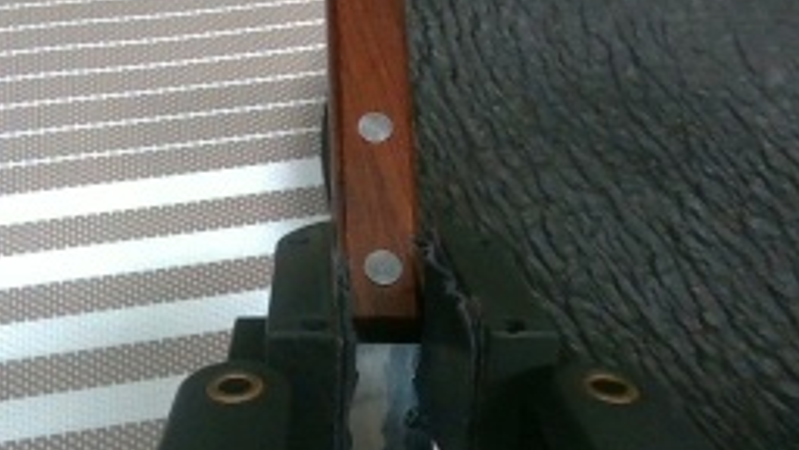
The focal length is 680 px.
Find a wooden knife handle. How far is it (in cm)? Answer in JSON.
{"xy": [369, 139], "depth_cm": 10.3}
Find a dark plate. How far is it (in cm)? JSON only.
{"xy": [688, 132], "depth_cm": 22.2}
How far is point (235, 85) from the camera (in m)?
0.239
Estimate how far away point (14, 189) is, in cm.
21.4
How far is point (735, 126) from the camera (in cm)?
22.4
